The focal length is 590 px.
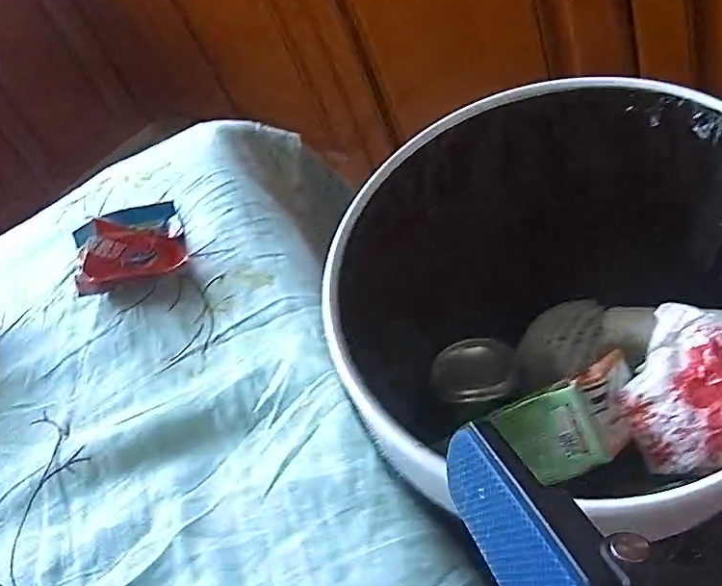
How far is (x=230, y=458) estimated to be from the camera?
0.213 meters

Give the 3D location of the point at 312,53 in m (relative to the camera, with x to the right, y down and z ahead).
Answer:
(-0.060, -0.346, 0.813)

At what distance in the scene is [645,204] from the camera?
0.874ft

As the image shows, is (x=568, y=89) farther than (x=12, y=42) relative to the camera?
No

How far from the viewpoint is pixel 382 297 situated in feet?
0.814

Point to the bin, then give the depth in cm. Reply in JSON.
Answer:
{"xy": [401, 452], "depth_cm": 16.9}

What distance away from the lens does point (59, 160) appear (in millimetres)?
1398

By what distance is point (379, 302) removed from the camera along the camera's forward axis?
24.5cm

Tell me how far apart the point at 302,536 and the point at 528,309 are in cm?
18.1

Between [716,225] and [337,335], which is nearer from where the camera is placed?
[337,335]

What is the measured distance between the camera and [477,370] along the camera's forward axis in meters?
0.297

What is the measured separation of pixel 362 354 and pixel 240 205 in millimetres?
151

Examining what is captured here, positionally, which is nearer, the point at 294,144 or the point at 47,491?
the point at 47,491

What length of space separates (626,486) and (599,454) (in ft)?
0.083

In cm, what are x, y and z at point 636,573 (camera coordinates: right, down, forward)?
(4.2, 4.0, 7.3)

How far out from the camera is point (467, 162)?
273mm

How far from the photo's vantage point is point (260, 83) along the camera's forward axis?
38.63 inches

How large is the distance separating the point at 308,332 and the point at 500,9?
1.470 feet
